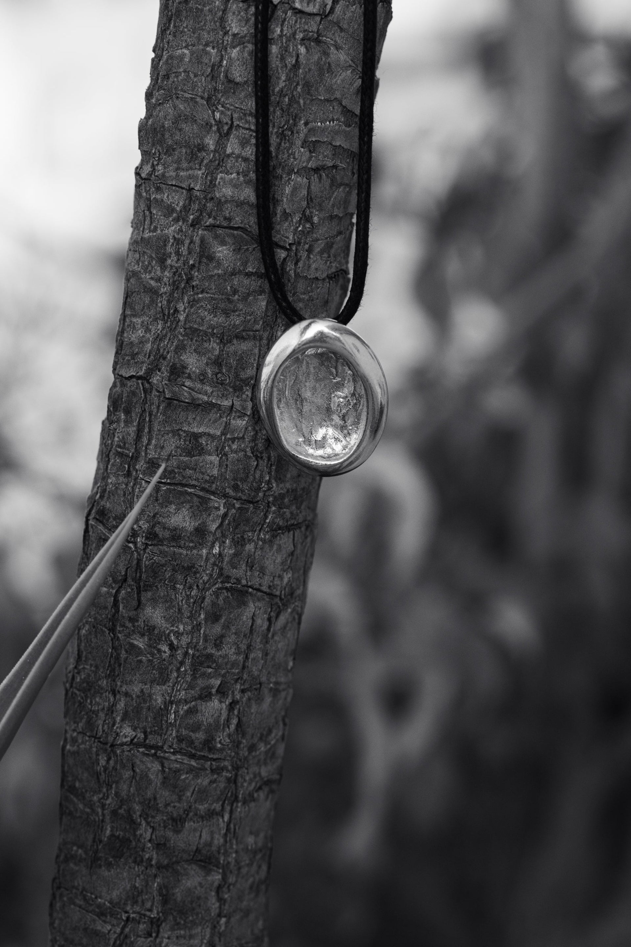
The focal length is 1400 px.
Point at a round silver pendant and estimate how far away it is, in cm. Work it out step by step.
Location: (323, 397)
Edges: (309, 319), (336, 473)
Apparent size = sqrt((336 - 309)^2 + (473 - 319)^2) = 156 px
Physical size ≈ 2.9 cm
Depth = focal length * physical size / apparent size = 1400 * 2.9 / 156 = 26.0 cm
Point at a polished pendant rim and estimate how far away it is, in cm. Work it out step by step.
Location: (359, 365)
Edges: (307, 319), (347, 471)
Apparent size = sqrt((347 - 307)^2 + (471 - 319)^2) = 157 px
Physical size ≈ 2.9 cm
Depth = focal length * physical size / apparent size = 1400 * 2.9 / 157 = 25.9 cm
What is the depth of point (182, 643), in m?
0.27
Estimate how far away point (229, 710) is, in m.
0.27
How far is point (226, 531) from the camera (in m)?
0.27
